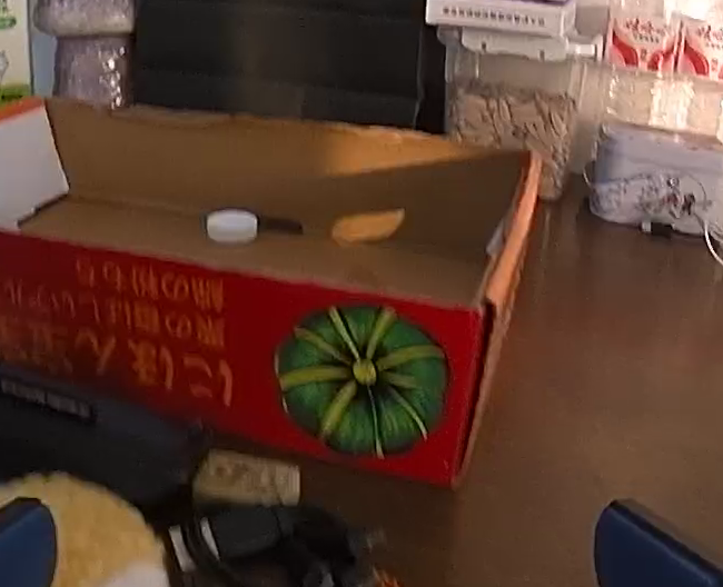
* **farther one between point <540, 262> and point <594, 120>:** Point <594, 120>.
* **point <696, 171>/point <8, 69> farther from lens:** Point <8, 69>.
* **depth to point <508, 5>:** 0.539m.
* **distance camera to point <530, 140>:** 0.606m.
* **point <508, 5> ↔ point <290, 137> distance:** 0.185m.
